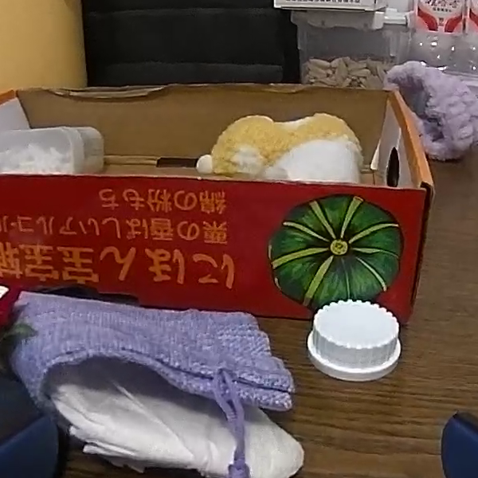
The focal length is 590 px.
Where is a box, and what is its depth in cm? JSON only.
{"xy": [131, 252], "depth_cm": 27.5}
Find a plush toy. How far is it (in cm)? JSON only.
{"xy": [291, 149], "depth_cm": 37.1}
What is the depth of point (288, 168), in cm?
33.9
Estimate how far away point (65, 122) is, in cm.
48.6
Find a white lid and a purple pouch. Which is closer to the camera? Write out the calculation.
White lid: pixel (354, 340), depth: about 24.0 cm
Purple pouch: pixel (155, 348), depth: about 18.3 cm
Comparison: 18.3 < 24.0
Closer: purple pouch
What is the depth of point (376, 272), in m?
0.260
